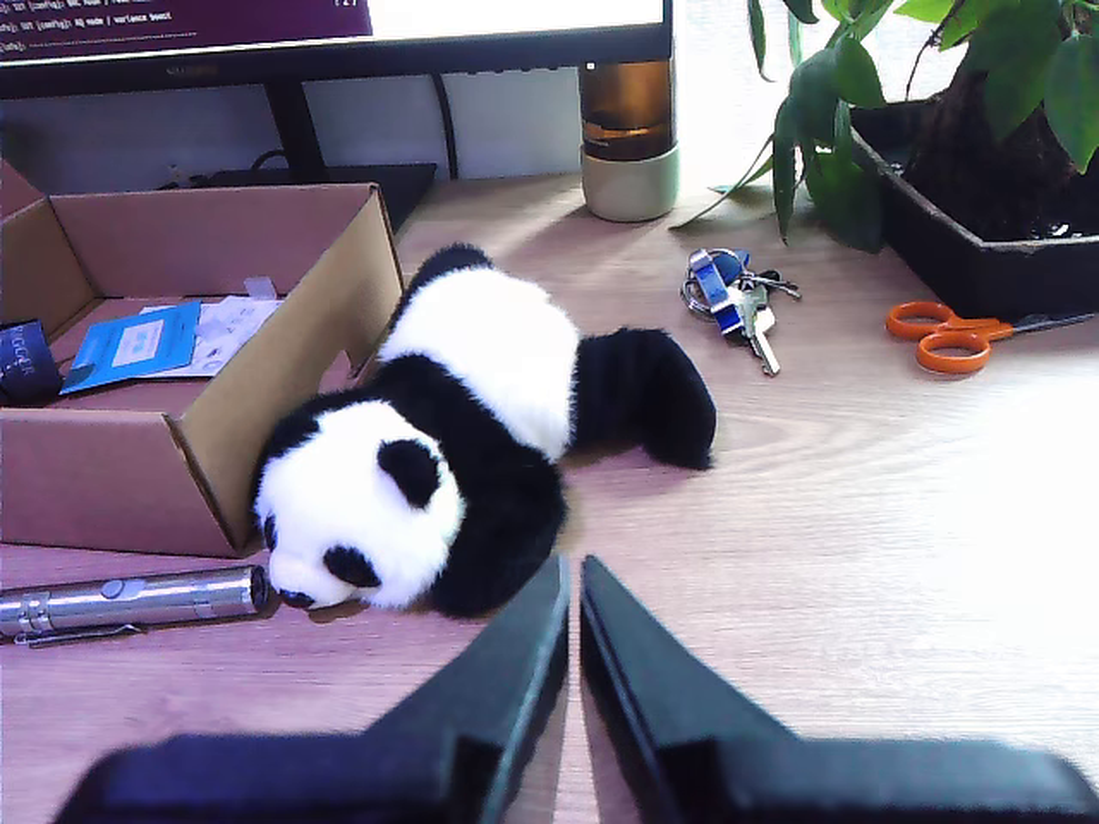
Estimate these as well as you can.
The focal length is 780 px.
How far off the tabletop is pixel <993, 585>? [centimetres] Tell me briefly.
Measured up from the tabletop, pixel <993, 585> is at 0.0 centimeters.

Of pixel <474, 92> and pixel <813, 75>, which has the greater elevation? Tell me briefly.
Of pixel <474, 92> and pixel <813, 75>, pixel <813, 75> is higher.

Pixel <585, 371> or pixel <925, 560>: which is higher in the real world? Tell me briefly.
Of pixel <585, 371> and pixel <925, 560>, pixel <585, 371> is higher.

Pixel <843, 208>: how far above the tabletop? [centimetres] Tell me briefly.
Relative to the tabletop, the height of pixel <843, 208> is 1.7 centimeters.

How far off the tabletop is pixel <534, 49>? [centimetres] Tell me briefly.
Relative to the tabletop, the height of pixel <534, 49> is 11.4 centimeters.

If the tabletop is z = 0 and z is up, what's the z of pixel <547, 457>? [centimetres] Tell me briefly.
Relative to the tabletop, the height of pixel <547, 457> is 2.0 centimeters.

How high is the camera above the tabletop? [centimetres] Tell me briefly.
The camera is 21.7 centimeters above the tabletop.

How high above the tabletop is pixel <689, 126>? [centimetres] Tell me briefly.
Pixel <689, 126> is 2.3 centimeters above the tabletop.

